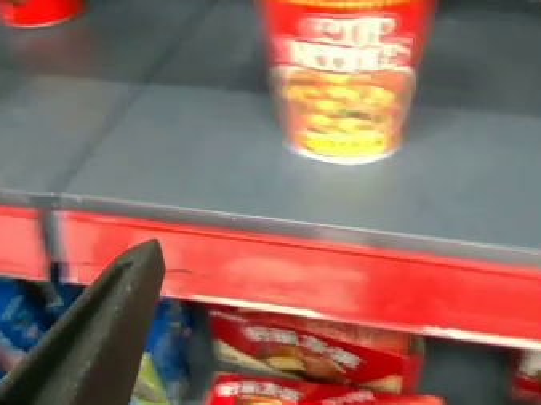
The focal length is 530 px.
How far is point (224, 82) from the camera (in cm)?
36.4
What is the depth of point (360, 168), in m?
0.307
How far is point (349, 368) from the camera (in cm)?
62.0
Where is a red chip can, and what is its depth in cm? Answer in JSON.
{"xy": [344, 32], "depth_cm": 24.8}
